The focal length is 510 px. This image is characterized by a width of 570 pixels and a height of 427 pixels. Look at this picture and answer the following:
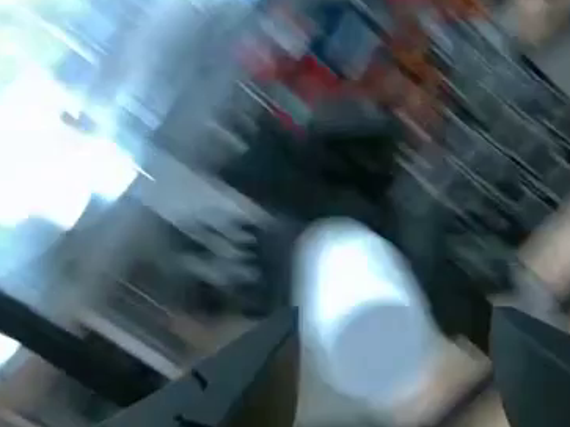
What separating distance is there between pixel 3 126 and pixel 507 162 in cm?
258.1

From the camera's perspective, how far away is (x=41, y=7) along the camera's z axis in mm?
2920

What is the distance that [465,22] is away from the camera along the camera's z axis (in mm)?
1925

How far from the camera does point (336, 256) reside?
0.181 metres

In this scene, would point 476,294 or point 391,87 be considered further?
point 391,87

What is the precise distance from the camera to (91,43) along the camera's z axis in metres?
2.899

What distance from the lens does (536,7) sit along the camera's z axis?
1868mm

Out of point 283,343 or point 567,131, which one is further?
point 567,131

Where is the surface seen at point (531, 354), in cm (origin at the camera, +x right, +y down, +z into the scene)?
(4.1, 2.4, 8.0)

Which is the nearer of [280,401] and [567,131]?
[280,401]

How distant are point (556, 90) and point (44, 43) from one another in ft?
8.462

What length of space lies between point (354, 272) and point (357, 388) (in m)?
0.037

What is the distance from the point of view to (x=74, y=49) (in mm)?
2910

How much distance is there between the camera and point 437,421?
670 millimetres

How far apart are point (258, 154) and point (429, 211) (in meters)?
0.129

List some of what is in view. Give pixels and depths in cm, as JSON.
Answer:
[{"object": "held bottle", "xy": [355, 324], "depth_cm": 14.6}]

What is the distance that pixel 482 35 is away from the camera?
6.261 ft

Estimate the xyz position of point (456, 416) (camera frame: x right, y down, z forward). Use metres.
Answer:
(0.236, 0.281, 0.663)
